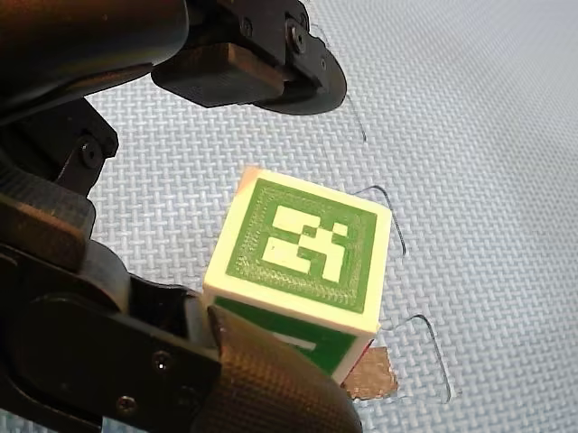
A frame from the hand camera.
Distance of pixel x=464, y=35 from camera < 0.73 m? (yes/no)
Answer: yes
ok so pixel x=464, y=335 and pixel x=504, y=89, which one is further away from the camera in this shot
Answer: Between pixel x=504, y=89 and pixel x=464, y=335, the one that lies farther from the camera is pixel x=504, y=89.
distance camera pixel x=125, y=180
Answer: From the viewpoint of this photo, pixel x=125, y=180 is 0.216 m away.
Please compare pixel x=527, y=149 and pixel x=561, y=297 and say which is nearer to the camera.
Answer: Checking pixel x=527, y=149 against pixel x=561, y=297, the one with less depth is pixel x=561, y=297.
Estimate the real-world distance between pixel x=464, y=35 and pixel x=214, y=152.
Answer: The Euclidean distance from pixel x=464, y=35 to pixel x=214, y=152 measures 0.220 m.
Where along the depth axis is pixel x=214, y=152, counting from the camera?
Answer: Relative to the camera, pixel x=214, y=152 sits at a depth of 0.233 m.
